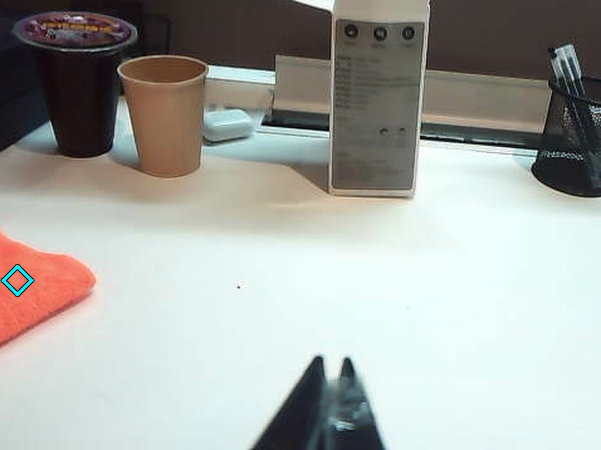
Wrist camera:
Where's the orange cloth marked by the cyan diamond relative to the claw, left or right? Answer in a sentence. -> Aligning the TCP with the orange cloth marked by the cyan diamond requires a shift to the left.
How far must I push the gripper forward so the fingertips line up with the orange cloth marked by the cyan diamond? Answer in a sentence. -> Along the gripper's pointing direction, the orange cloth marked by the cyan diamond lies ahead of the fingertips by 20.7 cm.
